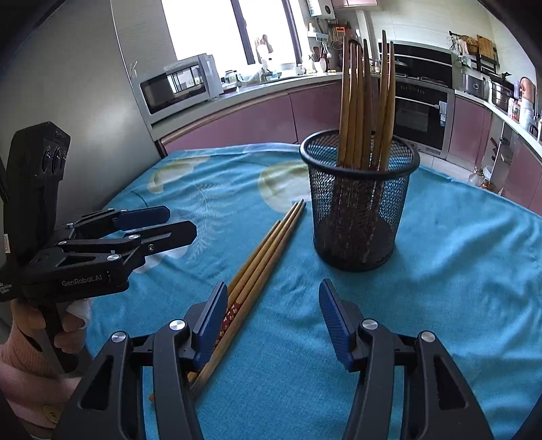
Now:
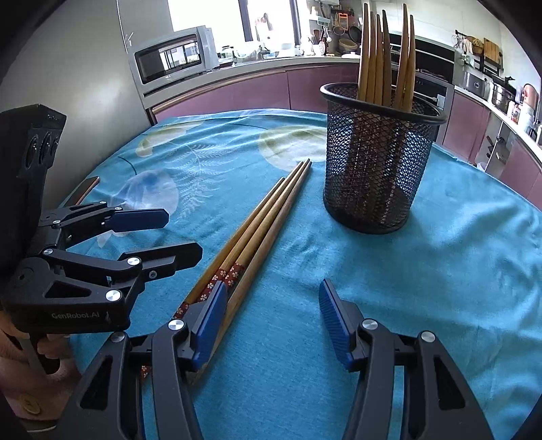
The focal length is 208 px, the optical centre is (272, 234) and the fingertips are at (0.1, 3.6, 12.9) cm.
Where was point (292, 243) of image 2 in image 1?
[284, 283]
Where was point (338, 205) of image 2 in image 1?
[325, 247]
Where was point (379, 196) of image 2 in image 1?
[361, 237]
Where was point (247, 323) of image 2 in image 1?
[243, 348]
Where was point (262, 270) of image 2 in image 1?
[256, 306]
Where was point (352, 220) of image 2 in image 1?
[337, 260]
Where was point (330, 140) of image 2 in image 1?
[314, 191]
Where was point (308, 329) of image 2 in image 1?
[292, 355]
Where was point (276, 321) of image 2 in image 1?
[267, 348]
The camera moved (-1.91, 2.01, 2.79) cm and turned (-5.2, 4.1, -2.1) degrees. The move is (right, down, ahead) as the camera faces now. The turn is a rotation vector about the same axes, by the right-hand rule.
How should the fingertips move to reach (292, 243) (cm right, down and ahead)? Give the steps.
In image 1: (284, 283)
Lens distortion: small
Corrected for the turn = (284, 283) rotated by (5.2, -4.1, 2.1) degrees = (268, 264)
Disparity in x = 268 - 292 = -24 px
Pixels from centre = 268 - 272 = -4 px
Depth = (focal length * move right - pixels from centre * move ahead) / disparity = (208 * (-1.91) - (-4) * 2.79) / (-24) = (-397.28 - (-11.16)) / (-24) = -386.12 / (-24) = 16.1 cm
Right of the camera = (x - centre x) * depth / focal length = (292 - 272) * 16.1 / 208 = 1.5 cm
Down from the camera = (y - centre y) * depth / focal length = (243 - 234) * 16.1 / 208 = 0.7 cm
Offset = (right, down, depth) - fingertips = (1.5, 0.7, 16.1) - (0.1, 3.6, 12.9) = (1.4, -2.9, 3.2) cm
Between the fingers? no
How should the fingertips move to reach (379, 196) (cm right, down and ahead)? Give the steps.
In image 1: (361, 237)
Lens distortion: too large to triangulate
Estimated depth ≈ 12.7 cm
Right of the camera ≈ 7.4 cm
Down from the camera ≈ -2.6 cm
Offset = (right, down, depth) - fingertips = (7.4, -2.6, 12.7) - (0.1, 3.6, 12.9) = (7.3, -6.2, -0.2) cm
Between the fingers? no
